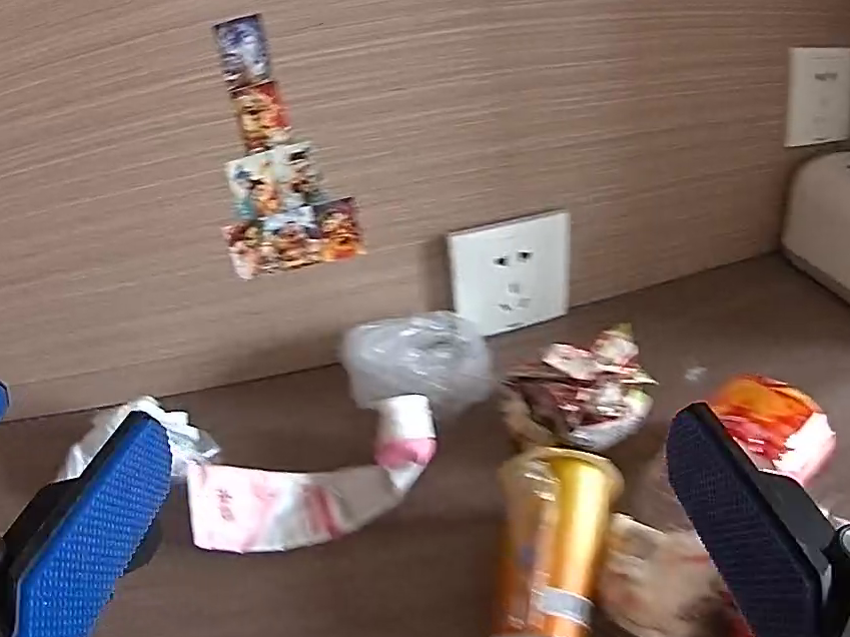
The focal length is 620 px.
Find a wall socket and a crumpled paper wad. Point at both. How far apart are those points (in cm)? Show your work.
Wall socket: at (509, 272), depth ≈ 41.9 cm
Crumpled paper wad: at (574, 393), depth ≈ 30.9 cm
Difference in the image plane ≈ 6.2 cm
Depth difference = 41.9 − 30.9 = 11.0 cm
Distance = √(difference in the image plane² + depth difference²) = √(6.2² + 11.0²) = 12.6 cm
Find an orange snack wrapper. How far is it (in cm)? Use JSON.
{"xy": [769, 423], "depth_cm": 26.2}
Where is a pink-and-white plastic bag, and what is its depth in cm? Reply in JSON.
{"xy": [300, 498], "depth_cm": 31.4}
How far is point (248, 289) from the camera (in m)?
0.392
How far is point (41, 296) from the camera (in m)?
0.357
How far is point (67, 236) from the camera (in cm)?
34.6
